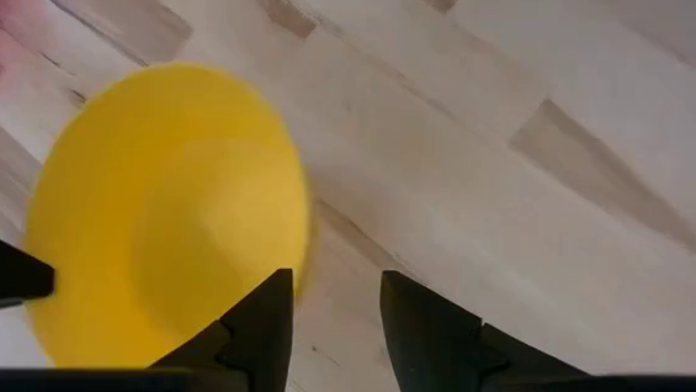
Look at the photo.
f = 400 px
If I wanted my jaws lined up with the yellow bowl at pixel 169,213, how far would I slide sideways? About 6.8 cm to the left, I think.
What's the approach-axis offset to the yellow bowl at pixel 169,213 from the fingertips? Still 6.3 cm.
